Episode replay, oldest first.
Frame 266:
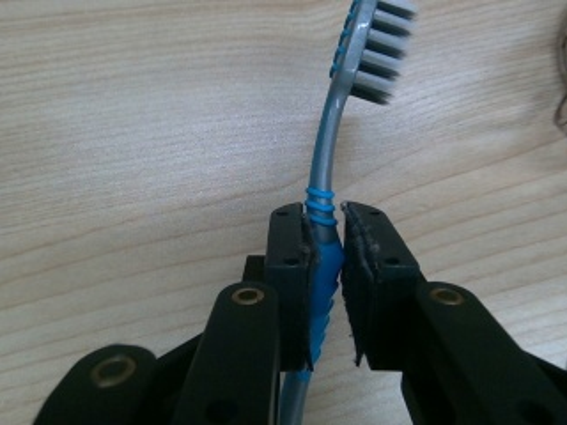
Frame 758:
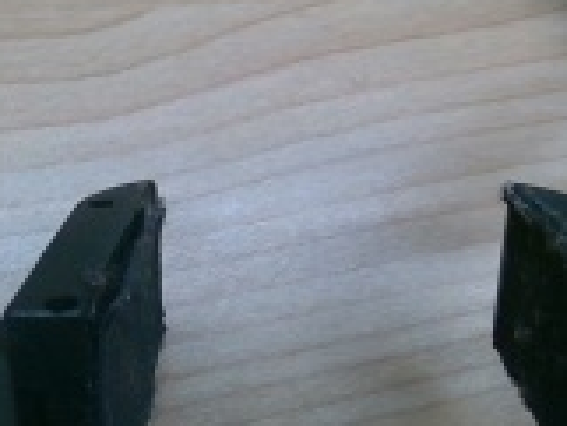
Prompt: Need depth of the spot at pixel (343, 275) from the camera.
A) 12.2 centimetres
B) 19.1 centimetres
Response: A

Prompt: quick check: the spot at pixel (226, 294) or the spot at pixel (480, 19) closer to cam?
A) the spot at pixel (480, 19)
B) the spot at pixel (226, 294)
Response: B

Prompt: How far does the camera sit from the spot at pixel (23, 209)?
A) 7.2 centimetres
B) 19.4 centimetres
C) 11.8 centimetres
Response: C

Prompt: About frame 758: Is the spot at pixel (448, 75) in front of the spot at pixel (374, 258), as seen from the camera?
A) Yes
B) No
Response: B

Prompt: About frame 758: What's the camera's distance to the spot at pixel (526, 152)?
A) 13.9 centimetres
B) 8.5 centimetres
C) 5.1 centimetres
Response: A

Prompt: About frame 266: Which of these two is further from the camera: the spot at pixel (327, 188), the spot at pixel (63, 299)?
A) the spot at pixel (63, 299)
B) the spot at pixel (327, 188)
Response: A

